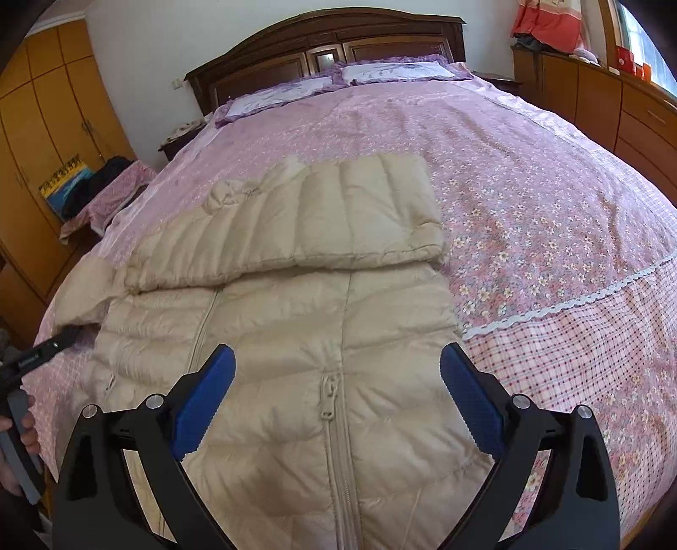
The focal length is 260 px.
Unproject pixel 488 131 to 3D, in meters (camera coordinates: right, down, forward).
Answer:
(0.319, -0.306, 0.419)

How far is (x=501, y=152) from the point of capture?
1.135ft

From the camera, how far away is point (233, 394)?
157 millimetres

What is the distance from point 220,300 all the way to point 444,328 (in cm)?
19.3

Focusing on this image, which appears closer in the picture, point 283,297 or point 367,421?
point 367,421

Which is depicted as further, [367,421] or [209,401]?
[367,421]

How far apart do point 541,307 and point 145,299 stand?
16.18 inches

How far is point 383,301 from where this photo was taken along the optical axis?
18.0cm

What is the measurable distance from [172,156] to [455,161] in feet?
6.435

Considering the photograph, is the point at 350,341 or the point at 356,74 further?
the point at 356,74

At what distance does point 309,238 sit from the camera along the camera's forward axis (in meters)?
0.217

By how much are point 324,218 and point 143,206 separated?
0.708 m

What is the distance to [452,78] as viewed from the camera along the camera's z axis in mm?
988

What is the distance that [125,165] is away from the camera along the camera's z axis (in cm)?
121.6

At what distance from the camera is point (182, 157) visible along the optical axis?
92.6 centimetres

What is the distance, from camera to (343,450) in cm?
12.0

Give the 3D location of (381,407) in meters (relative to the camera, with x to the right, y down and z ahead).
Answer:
(0.025, 0.073, 0.133)
